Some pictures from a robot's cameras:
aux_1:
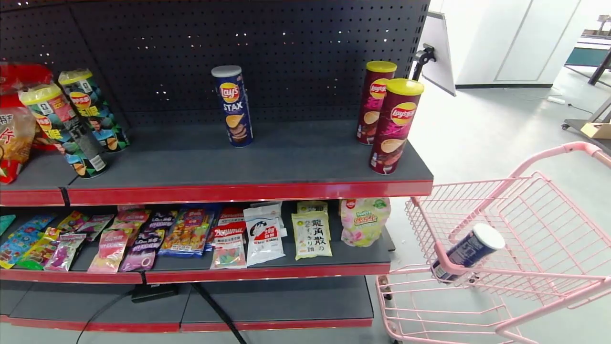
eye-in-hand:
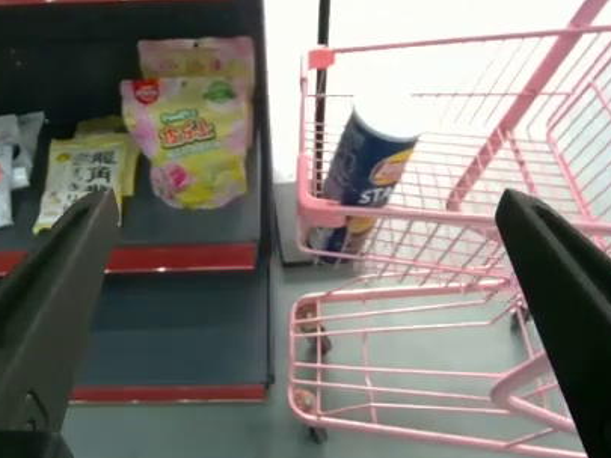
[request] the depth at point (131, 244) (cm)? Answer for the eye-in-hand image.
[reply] Roughly 71.5 cm.
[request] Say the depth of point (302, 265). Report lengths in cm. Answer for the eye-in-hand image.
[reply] Roughly 131.9 cm.
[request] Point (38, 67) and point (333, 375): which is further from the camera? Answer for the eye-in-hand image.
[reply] Point (333, 375).
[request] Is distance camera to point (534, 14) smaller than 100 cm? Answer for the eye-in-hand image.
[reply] No.
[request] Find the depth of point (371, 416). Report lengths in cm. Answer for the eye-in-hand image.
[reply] Roughly 106.1 cm.
